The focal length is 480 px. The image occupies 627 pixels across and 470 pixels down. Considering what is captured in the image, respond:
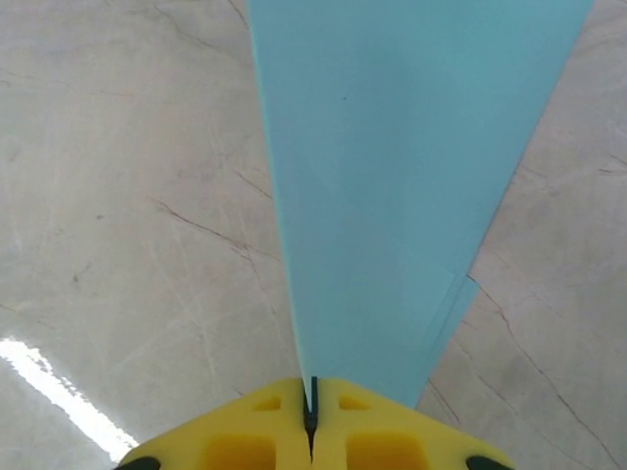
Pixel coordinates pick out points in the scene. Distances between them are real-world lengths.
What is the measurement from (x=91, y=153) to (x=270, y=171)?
5.0 cm

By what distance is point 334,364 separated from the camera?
0.378 ft

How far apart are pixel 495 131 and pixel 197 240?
0.082 m

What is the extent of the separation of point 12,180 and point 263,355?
0.276 ft

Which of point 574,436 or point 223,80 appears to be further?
point 223,80

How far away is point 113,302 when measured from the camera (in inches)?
4.80

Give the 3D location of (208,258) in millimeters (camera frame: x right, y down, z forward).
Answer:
(-27, 6, 123)

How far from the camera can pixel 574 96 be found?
0.128 metres

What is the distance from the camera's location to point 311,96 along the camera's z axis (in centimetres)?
13.0

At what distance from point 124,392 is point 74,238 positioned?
42 millimetres

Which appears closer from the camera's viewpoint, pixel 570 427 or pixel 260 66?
pixel 570 427

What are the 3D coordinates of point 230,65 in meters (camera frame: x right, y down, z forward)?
(-0.023, -0.048, 0.134)

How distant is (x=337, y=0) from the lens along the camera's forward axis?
0.446ft

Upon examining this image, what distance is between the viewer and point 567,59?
0.131m

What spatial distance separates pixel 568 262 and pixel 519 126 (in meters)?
0.037

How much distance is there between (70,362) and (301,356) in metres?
0.058

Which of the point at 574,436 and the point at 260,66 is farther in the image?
the point at 260,66

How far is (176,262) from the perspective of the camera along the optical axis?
0.123 metres

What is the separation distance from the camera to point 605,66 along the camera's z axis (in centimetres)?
13.0

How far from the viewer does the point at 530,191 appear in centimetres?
12.4

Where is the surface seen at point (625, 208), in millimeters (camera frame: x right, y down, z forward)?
(79, -7, 122)
